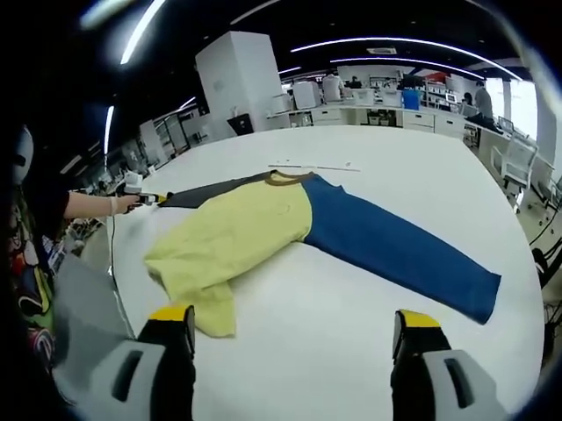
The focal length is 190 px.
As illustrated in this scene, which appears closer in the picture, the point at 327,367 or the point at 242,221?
the point at 327,367

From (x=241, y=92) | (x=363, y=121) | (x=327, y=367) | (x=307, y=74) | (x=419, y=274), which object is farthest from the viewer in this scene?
(x=307, y=74)

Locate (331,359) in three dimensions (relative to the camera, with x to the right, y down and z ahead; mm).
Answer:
(40, 135, 145)

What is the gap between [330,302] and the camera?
0.197 meters

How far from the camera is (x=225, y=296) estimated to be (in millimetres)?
219

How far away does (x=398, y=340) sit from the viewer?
7.2cm

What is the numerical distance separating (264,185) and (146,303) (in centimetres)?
38.2

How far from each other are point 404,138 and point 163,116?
6.355m

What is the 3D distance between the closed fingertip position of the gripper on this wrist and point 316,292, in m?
0.091

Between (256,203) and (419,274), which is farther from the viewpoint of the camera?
(256,203)

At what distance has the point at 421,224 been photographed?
0.828 feet

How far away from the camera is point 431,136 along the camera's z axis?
0.614m

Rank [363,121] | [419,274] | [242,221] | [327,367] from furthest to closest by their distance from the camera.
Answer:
[363,121], [242,221], [419,274], [327,367]

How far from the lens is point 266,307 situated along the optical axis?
0.208 m

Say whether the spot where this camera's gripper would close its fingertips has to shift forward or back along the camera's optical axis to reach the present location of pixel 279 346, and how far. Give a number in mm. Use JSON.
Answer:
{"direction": "forward", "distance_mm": 38}

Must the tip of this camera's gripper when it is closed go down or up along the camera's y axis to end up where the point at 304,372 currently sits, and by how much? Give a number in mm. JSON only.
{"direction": "down", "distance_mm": 91}

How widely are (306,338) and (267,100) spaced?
10.880ft

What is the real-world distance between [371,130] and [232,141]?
0.929 meters

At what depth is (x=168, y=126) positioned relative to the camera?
4274mm

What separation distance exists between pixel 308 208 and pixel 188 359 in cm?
30.8

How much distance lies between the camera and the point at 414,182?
0.348m

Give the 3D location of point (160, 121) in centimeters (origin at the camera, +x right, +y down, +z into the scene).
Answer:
(-406.4, -316.8, 402.5)

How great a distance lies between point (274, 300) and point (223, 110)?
3.327 meters

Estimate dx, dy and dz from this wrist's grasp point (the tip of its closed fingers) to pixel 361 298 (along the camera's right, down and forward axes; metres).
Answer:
(0.069, 0.032, 0.063)

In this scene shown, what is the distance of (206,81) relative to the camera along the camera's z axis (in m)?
2.300

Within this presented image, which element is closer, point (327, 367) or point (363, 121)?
point (327, 367)

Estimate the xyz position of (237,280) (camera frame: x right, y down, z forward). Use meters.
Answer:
(-0.077, 0.082, 0.250)
